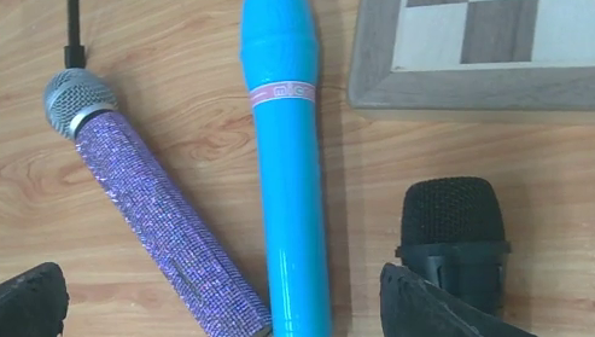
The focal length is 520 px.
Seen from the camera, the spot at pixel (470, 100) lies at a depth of 10.2in.
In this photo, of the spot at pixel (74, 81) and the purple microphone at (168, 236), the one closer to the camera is the purple microphone at (168, 236).
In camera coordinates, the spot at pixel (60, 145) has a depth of 15.9in.
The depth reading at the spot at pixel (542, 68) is 9.8in.
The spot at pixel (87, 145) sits 13.2in from the camera.
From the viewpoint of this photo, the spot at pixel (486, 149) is 10.8in away.
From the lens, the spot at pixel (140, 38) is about 15.3in away.
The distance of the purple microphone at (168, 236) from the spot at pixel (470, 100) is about 7.0in.
